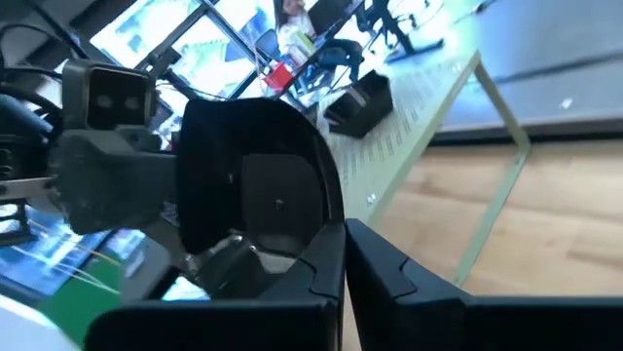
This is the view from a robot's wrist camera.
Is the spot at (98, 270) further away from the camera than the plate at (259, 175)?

yes

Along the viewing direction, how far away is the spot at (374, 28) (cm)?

Around 360.2cm.

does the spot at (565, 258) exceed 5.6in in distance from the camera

yes

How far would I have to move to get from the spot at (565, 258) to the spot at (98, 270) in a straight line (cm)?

Around 309.7cm.

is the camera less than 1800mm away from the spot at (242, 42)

no

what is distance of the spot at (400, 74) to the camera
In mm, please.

Depth: 416mm.

